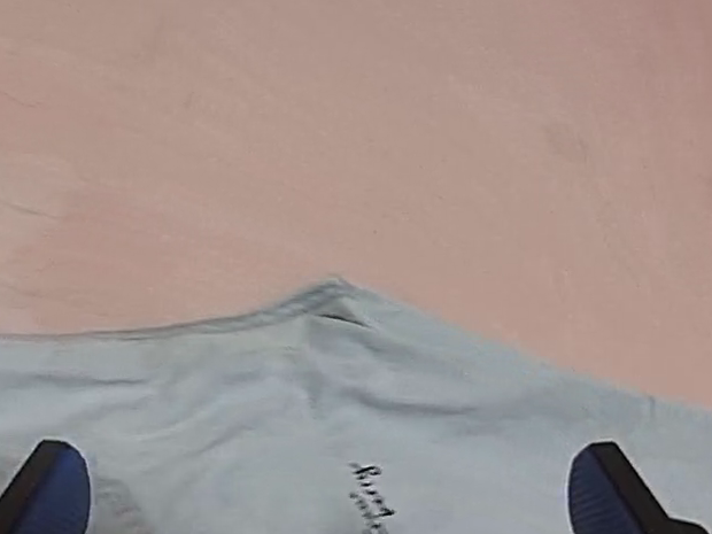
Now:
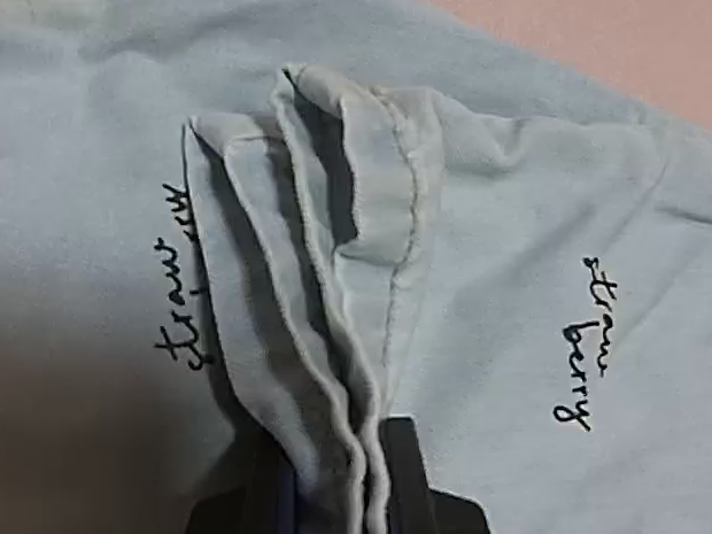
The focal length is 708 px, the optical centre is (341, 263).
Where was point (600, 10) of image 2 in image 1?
[630, 320]
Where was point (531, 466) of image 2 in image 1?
out of view
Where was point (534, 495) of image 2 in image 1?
out of view
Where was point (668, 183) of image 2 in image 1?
[658, 455]
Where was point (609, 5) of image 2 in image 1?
[637, 314]
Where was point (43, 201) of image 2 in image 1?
[303, 481]
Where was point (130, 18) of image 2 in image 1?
[343, 371]
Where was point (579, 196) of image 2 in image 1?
hidden
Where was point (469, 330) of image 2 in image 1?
out of view
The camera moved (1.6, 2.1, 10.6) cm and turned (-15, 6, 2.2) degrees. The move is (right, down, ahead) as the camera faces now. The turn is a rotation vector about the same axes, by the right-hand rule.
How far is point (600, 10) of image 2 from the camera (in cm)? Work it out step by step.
Match in image 1: (630, 320)
Lens distortion: too large to triangulate
Depth: about 20.5 cm
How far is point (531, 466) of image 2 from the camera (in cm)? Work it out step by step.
Match in image 1: out of view, so can't triangulate
Depth: about 12.5 cm
